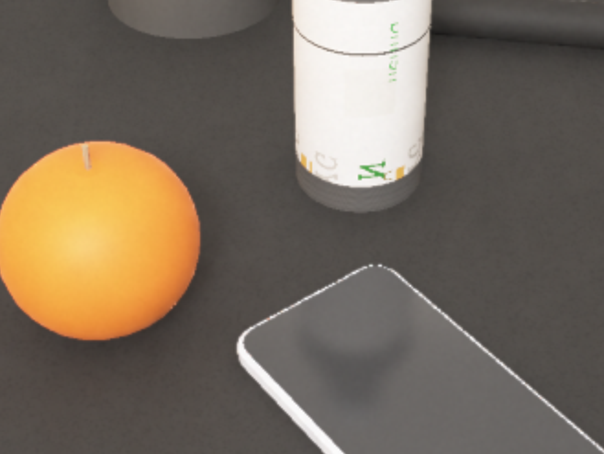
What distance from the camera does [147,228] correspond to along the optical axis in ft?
1.456

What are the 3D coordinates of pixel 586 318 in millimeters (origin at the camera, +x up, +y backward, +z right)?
(-37, -489, 116)

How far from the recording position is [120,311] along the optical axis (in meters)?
0.449

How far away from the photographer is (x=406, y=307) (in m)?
0.484

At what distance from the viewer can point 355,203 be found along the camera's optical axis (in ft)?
1.764

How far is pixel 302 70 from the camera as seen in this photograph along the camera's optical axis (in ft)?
1.668

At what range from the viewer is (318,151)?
1.728ft

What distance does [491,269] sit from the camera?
512mm

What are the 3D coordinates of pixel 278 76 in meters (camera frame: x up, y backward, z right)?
(0.079, -0.623, -0.012)

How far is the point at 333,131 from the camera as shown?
1.688ft

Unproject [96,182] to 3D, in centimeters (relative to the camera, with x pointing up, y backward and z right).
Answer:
(1.6, -44.5, -7.6)

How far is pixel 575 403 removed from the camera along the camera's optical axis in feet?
1.497
